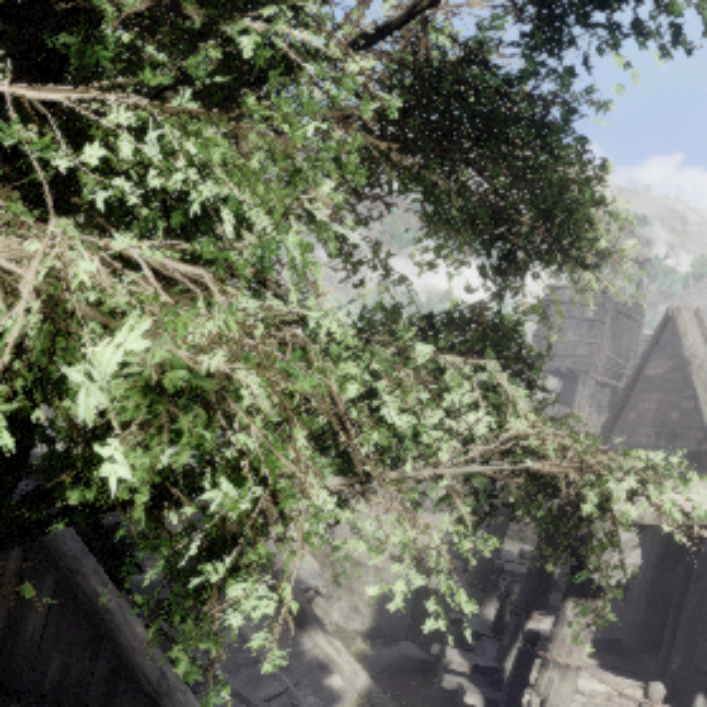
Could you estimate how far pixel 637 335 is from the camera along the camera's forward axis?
1470 inches

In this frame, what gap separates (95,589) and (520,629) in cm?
717

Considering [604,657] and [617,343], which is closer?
[604,657]

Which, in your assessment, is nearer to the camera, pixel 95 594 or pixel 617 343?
pixel 95 594

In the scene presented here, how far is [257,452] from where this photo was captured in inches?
91.5

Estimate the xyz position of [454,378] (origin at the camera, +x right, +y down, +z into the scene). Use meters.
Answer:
(0.87, 0.20, 6.67)

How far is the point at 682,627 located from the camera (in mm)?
10593

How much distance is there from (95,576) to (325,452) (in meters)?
9.04

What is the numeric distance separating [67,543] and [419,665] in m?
8.55

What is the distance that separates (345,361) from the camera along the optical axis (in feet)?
20.8

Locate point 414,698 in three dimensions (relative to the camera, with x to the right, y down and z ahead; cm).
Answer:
(137, 713, 1733)

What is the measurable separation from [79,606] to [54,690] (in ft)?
4.42

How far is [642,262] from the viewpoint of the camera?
3732 centimetres

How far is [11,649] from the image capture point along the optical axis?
14645 mm

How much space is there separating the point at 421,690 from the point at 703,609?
8.90 m

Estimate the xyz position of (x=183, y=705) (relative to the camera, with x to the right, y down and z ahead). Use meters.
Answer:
(-2.51, 5.35, 13.05)

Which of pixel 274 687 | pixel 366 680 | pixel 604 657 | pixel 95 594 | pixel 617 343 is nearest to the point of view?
pixel 604 657

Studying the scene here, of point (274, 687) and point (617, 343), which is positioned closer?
point (274, 687)

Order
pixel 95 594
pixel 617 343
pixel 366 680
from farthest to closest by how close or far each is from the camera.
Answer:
pixel 617 343, pixel 366 680, pixel 95 594

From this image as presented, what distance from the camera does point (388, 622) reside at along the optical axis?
2123 centimetres

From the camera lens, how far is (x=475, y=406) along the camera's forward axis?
7423 mm

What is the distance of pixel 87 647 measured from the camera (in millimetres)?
14042

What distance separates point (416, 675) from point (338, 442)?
13812 millimetres
